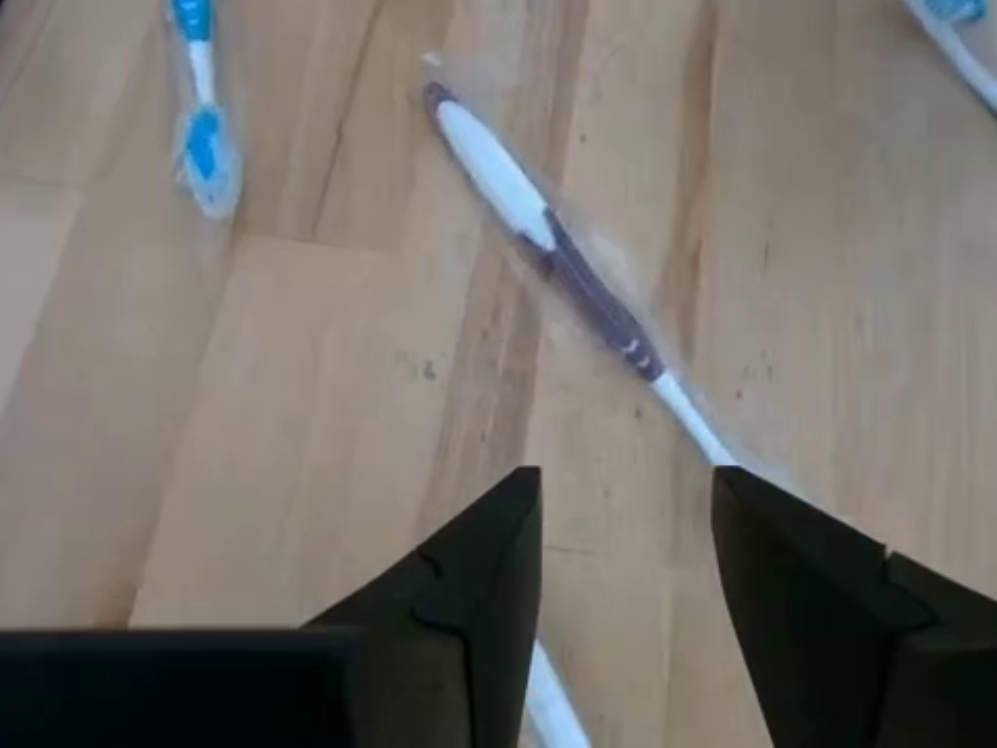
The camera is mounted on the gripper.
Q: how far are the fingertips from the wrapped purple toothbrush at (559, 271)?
111 mm

